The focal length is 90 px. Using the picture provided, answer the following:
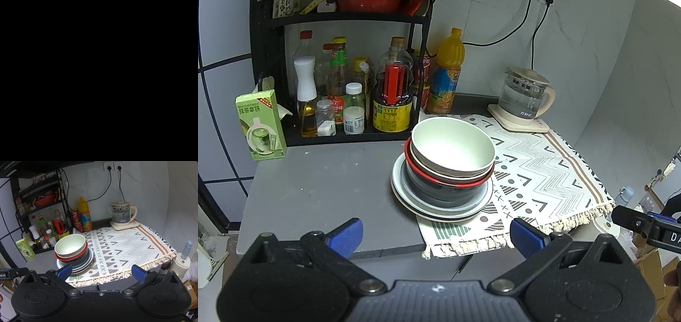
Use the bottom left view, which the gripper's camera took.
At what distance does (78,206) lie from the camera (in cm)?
62.8

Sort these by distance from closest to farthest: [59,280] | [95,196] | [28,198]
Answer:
[59,280], [28,198], [95,196]

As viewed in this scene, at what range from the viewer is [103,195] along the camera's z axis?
0.677m

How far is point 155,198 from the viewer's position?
79.1 cm

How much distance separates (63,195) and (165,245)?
2.483ft

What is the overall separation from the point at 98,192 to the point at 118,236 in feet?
1.247

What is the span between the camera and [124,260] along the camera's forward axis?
1.462ft

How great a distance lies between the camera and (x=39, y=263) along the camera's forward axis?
499 mm

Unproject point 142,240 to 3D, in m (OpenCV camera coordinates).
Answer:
(0.262, -0.013, 0.545)

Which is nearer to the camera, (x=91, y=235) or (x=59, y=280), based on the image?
(x=59, y=280)

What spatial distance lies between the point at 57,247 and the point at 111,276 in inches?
11.28

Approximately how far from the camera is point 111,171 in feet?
1.889

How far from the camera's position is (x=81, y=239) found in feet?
1.447

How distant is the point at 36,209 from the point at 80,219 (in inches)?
13.81

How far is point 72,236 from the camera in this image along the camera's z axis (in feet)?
1.506

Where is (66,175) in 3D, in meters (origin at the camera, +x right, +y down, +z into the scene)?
(-0.261, -0.501, 0.518)

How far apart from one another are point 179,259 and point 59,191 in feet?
3.680

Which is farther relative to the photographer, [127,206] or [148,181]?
[148,181]

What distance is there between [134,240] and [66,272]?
51.4cm

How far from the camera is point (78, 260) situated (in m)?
0.380

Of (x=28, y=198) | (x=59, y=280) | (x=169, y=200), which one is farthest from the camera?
(x=169, y=200)

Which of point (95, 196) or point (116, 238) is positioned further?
point (95, 196)

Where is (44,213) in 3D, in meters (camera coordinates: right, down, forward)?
(-0.468, -0.234, 0.626)
